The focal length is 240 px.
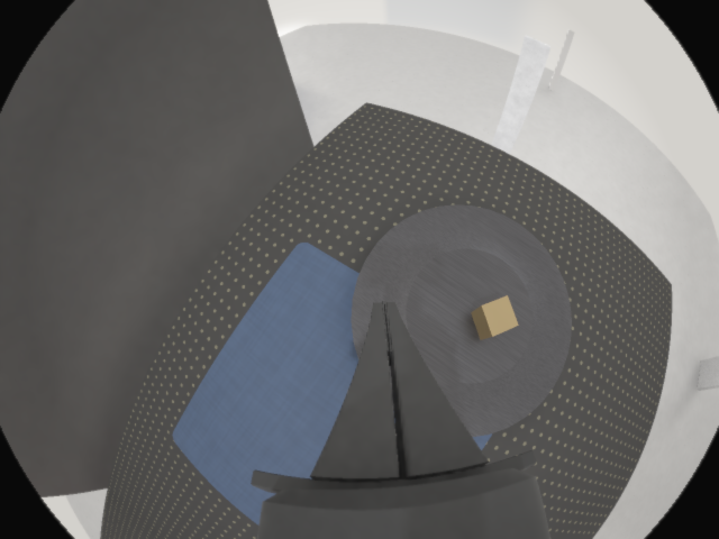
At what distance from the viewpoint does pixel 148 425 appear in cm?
20.5

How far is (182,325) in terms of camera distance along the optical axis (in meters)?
0.257

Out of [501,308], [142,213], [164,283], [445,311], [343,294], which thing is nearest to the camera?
[501,308]

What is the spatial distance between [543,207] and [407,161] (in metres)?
0.207

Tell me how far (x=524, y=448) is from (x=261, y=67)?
2.367 feet

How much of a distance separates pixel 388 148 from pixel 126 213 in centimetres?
45.2

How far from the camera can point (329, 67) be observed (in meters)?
1.912

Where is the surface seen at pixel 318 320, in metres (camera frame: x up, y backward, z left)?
(-0.052, -0.244, 0.042)

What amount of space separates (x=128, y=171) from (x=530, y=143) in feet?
6.627

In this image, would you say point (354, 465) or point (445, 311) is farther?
point (445, 311)

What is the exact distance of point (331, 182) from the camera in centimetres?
31.2

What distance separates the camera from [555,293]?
0.695 ft

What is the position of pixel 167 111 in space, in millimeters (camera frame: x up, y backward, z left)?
(258, -250, 313)

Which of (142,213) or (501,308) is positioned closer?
(501,308)

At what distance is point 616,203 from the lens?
102.1 cm

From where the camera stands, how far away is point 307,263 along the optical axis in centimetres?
27.0

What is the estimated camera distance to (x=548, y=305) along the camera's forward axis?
210 millimetres
